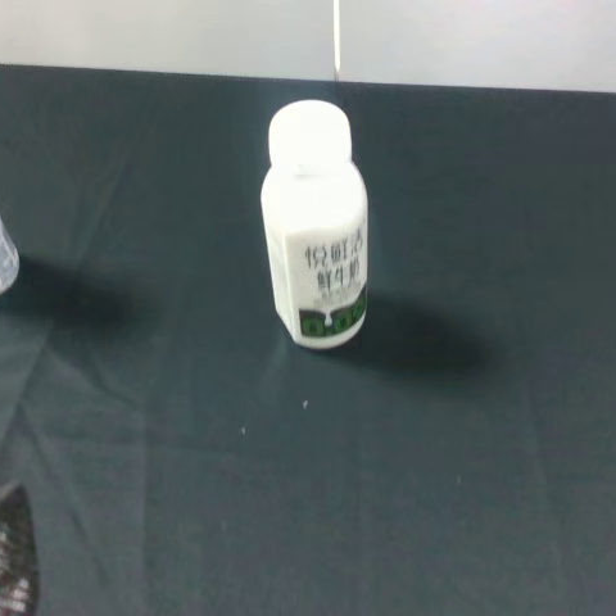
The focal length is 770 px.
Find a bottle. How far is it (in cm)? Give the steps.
Position in the image: (316, 204)
Opposite edges: (265, 226), (366, 223)
Span in the image = √((366 - 265)² + (226 - 223)²) = 101 px
Actual span ≈ 5.5 cm
Distance = focal length · actual span / span in the image = 770 · 5.5 / 101 = 41.9 cm
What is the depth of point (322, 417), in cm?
45.7
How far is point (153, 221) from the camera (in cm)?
57.4
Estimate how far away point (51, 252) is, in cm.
55.7
